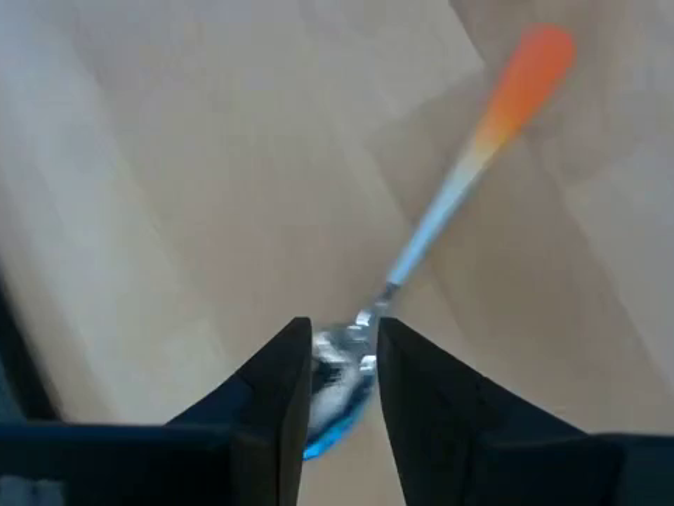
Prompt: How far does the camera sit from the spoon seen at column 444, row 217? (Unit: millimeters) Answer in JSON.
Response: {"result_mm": 160}

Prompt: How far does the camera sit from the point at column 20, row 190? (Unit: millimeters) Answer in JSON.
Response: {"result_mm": 213}

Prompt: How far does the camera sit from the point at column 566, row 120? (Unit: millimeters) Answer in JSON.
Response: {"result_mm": 148}

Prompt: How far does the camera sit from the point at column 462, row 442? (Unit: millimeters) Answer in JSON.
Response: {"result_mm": 62}

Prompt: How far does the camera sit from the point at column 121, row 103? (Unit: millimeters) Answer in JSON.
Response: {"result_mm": 194}

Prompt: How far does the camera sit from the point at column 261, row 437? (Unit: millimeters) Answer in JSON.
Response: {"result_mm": 44}

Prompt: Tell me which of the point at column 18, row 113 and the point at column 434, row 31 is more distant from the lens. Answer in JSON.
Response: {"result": "point at column 18, row 113"}

